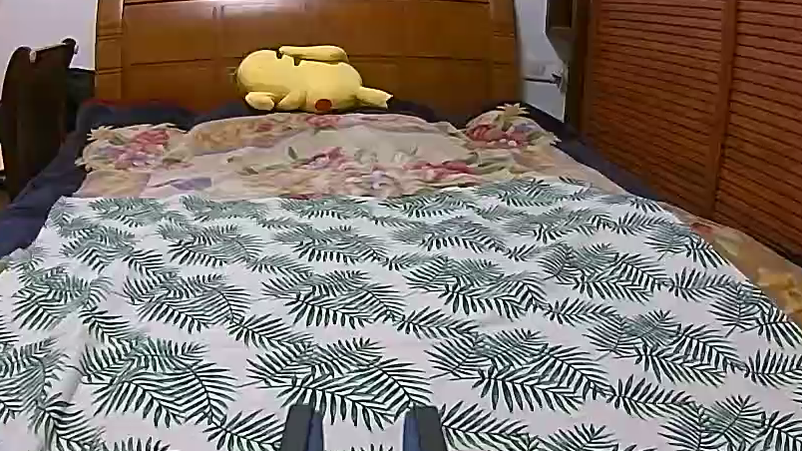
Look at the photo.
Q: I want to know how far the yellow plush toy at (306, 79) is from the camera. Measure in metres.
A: 1.793 metres
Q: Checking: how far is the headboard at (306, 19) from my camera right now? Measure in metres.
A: 1.929 metres
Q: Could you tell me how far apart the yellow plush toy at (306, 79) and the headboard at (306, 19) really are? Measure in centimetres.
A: 29.5 centimetres
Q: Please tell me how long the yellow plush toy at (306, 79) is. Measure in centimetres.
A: 39.2 centimetres
